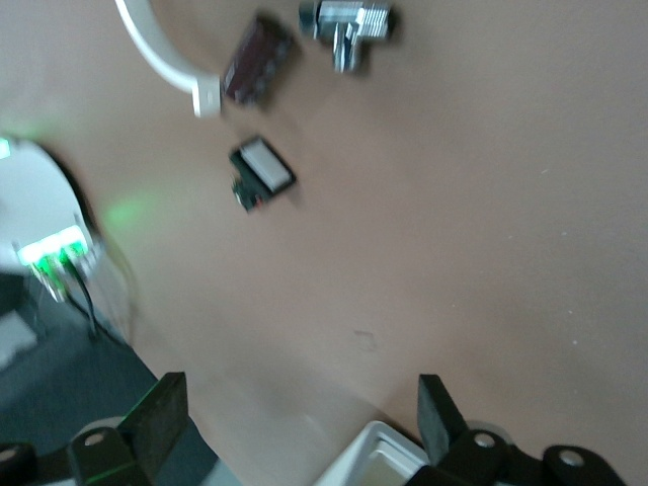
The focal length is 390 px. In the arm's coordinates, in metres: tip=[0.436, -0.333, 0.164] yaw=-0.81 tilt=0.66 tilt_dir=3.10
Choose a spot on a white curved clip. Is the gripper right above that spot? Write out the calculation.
White curved clip: at (156, 48)
Spot straight below the gripper: (423, 228)
Offset right in the image ≈ -0.231 m
Offset up in the image ≈ 0.119 m
Image right, in the arm's axes = (cos(yaw), sin(yaw)) = (cos(-0.81), sin(-0.81)) = (0.689, -0.724)
Image up, in the arm's axes = (-sin(yaw), cos(yaw)) = (0.724, 0.689)
Move = offset right × image right + offset up × image up = -0.231 × (0.689, -0.724) + 0.119 × (0.724, 0.689) = (-0.073, 0.249) m
Goal = tip + move = (0.436, -0.333) + (-0.073, 0.249) = (0.363, -0.084) m
Length of the move = √((-0.073)² + 0.249²) = 0.259 m
Lined up (within 0.02 m)? 0.259 ≥ 0.02, so no
